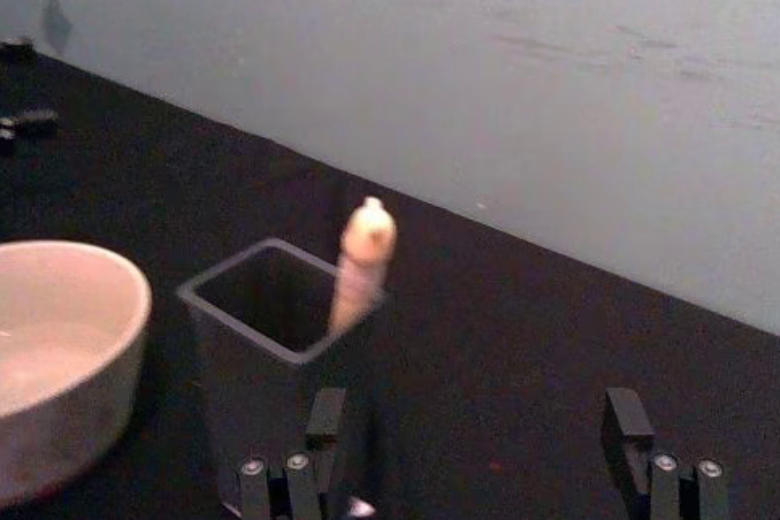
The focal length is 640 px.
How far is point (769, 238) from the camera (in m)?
0.43
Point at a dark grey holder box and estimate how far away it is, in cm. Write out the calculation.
Location: (259, 307)
Opposite edges: (203, 395), (368, 361)
Size in the image = √((368 − 203)² + (395 − 361)²) = 168 px
Real size ≈ 6.9 cm
Depth = focal length × real size ÷ size in the image = 640 × 6.9 ÷ 168 = 26.3 cm
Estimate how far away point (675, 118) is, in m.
0.44
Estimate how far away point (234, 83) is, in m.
0.66
